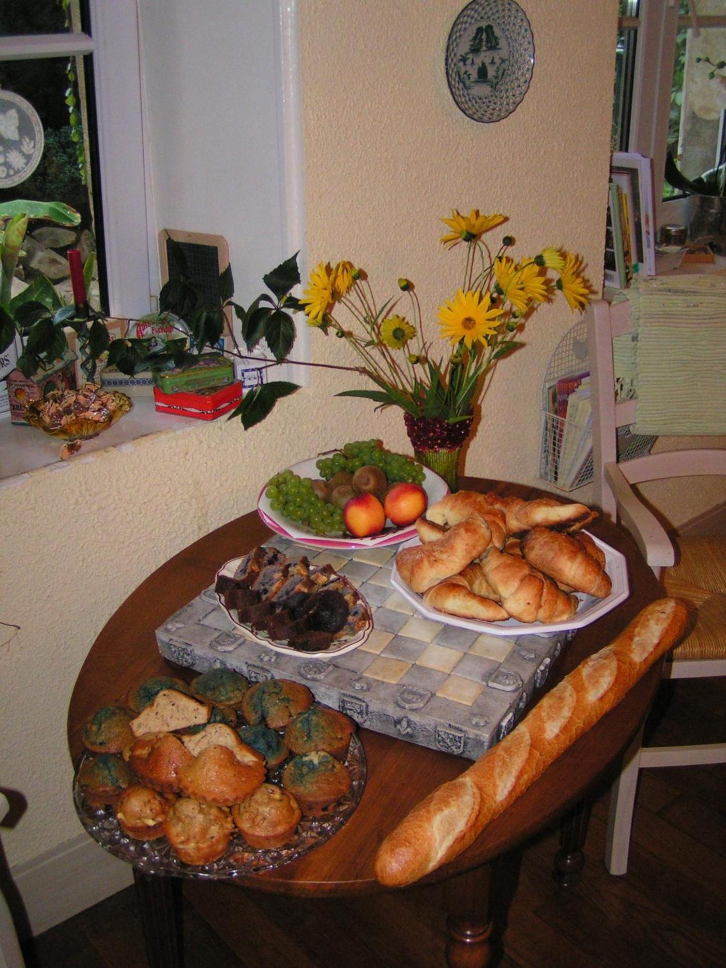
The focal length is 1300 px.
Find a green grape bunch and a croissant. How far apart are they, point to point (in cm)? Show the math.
Green grape bunch: pixel (345, 459), depth: about 199.7 cm
Croissant: pixel (537, 512), depth: about 178.6 cm
Gap in the image plane: about 27.8 cm
Depth gap = 199.7 - 178.6 = 21.1 cm
Total distance = sqrt(gap in the image plane^2 + depth gap^2) = sqrt(27.8^2 + 21.1^2) = 34.9 cm
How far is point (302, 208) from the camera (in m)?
2.043
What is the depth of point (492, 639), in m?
1.662
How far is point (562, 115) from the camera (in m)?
2.433
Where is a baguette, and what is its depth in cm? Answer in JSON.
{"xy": [525, 749], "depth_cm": 150.5}
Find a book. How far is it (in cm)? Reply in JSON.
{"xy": [640, 201], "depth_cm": 276.1}
